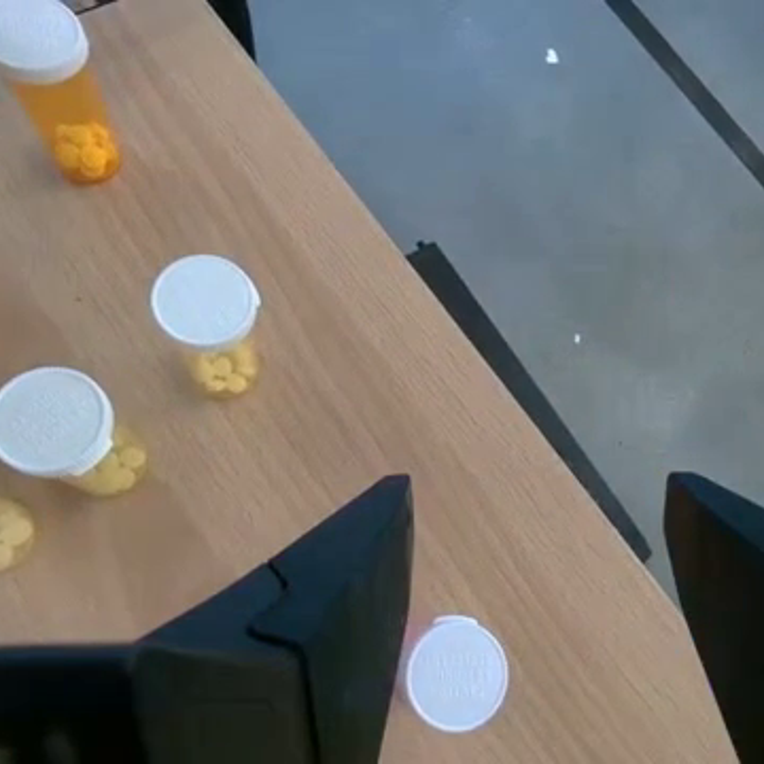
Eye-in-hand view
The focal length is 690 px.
Question: The white cap seen at x=455, y=673 width?
Answer: 0.028 metres

Question: Give the depth of the white cap seen at x=455, y=673 relative to the camera.
Answer: 0.170 metres

